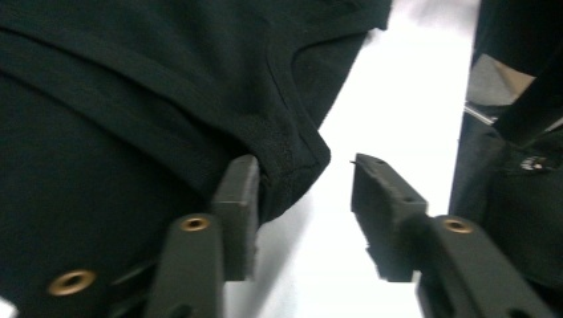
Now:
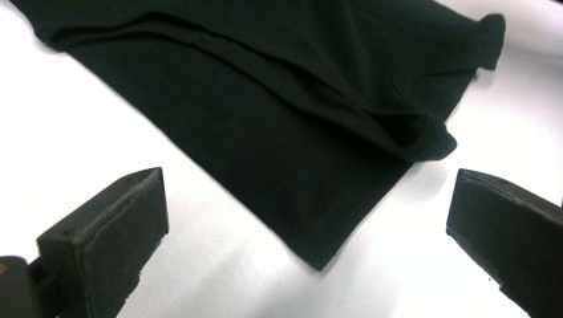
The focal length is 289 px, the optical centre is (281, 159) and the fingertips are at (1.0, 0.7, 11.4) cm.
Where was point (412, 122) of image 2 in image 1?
[260, 149]
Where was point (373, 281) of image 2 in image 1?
out of view
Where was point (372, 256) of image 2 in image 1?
out of view
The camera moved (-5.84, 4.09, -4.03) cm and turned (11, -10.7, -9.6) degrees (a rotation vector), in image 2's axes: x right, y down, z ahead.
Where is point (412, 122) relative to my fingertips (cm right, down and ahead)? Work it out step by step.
In image 1: (260, 149)
Lens distortion: small
Without the rotation = (260, 149) rotated by (-11, 10.7, 9.6) degrees = (311, 206)
Shift in x = 311 − 412 = -101 px
Pixels from centre = 311 − 281 = 30 px
Depth = (focal length × move right − pixels from centre × move ahead) ÷ shift = (289 × (-5.84) − 30 × (-4.03)) ÷ (-101) = (-1687.76 − (-120.9)) ÷ (-101) = -1566.86 ÷ (-101) = 15.5 cm
Right of the camera = (x − centre x) × depth ÷ focal length = (412 − 281) × 15.5 ÷ 289 = 7.0 cm
Down from the camera = (y − centre y) × depth ÷ focal length = (122 − 159) × 15.5 ÷ 289 = -2.0 cm
From the fingertips = (right, down, depth) − fingertips = (7.0, -2.0, 15.5) − (1.0, 0.7, 11.4) = (6.0, -2.7, 4.1) cm
Between the fingers? no
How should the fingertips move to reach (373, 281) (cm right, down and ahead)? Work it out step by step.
In image 1: out of view, so can't triangulate
Depth by eye ≈ 13.5 cm
Right of the camera = (x − centre x) × depth ÷ focal length = (373 − 281) × 13.5 ÷ 289 = 4.3 cm
Down from the camera = (y − centre y) × depth ÷ focal length = (281 − 159) × 13.5 ÷ 289 = 5.7 cm
From the fingertips = (right, down, depth) − fingertips = (4.3, 5.7, 13.5) − (1.0, 0.7, 11.4) = (3.3, 5.0, 2.1) cm
Between the fingers? no
